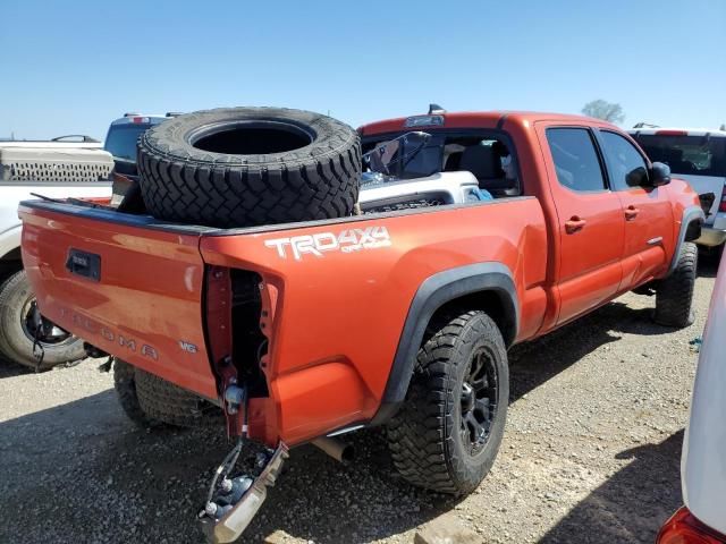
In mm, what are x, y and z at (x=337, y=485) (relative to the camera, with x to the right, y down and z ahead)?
(-127, 1063, 2822)

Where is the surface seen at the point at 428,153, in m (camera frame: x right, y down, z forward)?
(0.45, -0.81, 3.88)

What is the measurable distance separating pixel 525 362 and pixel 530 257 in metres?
1.66

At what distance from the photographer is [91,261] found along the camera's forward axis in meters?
2.28

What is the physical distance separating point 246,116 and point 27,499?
2.12m

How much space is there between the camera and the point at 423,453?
241cm

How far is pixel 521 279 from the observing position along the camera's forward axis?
2.96m

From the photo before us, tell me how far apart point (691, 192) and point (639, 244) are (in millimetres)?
1474

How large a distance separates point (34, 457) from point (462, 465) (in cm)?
235

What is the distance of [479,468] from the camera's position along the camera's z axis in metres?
2.64

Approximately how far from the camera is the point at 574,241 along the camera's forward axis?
133 inches

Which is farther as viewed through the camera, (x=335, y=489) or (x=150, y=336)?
(x=335, y=489)

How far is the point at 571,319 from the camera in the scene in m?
3.73

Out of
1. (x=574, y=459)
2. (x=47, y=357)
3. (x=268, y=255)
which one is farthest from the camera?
(x=47, y=357)

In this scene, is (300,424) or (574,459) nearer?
(300,424)

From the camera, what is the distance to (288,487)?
2.80 m

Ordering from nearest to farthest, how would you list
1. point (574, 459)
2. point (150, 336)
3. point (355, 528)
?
point (150, 336) < point (355, 528) < point (574, 459)

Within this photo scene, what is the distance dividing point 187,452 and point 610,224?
301 centimetres

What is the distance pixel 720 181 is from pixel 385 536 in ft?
23.2

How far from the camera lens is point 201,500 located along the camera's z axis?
8.96 feet

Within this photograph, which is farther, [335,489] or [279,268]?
[335,489]

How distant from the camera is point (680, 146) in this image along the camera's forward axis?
305 inches

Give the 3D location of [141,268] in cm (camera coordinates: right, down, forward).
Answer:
(-80, -1, 205)
